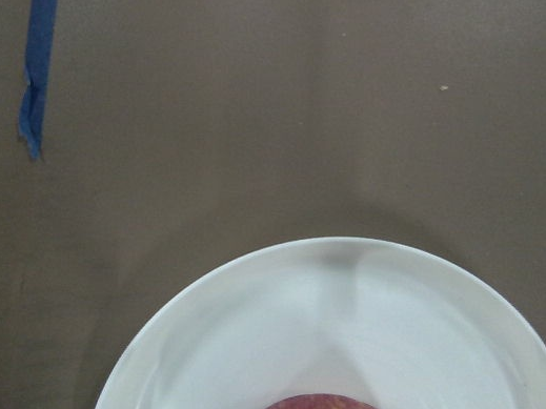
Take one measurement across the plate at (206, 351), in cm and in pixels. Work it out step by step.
Physical span ≈ 14.5 cm
Opposite edges: (136, 335), (538, 335)
Span in pixels = 538 − 136 = 402 px
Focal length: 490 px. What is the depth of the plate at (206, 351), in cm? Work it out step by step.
Distance = focal length × physical span ÷ span in pixels = 490 × 14.5 ÷ 402 = 17.7 cm
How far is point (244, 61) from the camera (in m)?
0.193
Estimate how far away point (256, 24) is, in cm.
19.3
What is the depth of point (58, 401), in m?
0.193
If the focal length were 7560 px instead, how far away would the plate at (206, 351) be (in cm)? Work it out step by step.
Distance = focal length × physical span ÷ span in pixels = 7560 × 14.5 ÷ 402 = 272.7 cm
